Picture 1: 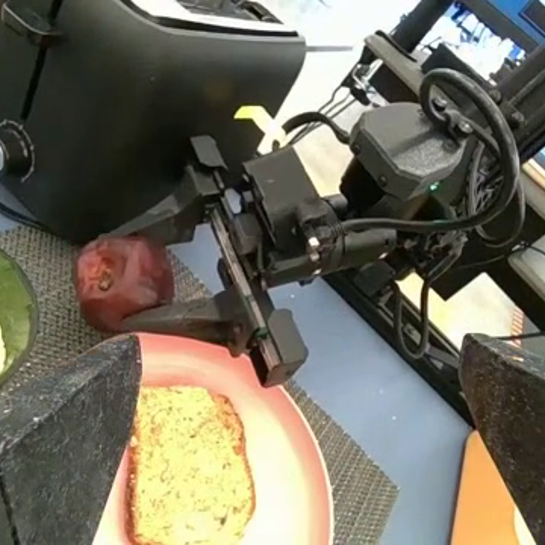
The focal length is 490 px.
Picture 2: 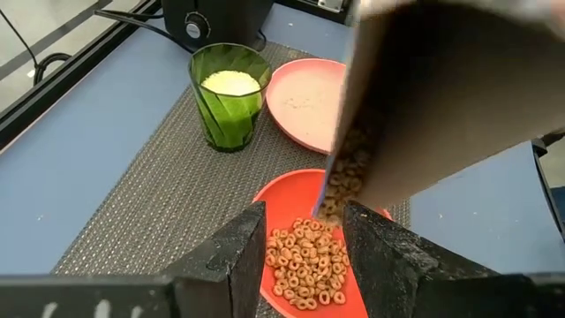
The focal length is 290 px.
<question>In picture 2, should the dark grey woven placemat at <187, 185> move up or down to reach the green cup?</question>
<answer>up</answer>
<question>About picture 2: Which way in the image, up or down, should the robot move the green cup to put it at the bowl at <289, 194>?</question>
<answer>down</answer>
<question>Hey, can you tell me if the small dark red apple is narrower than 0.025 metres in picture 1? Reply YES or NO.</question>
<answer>NO</answer>
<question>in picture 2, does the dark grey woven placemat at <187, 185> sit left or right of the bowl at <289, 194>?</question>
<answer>left</answer>
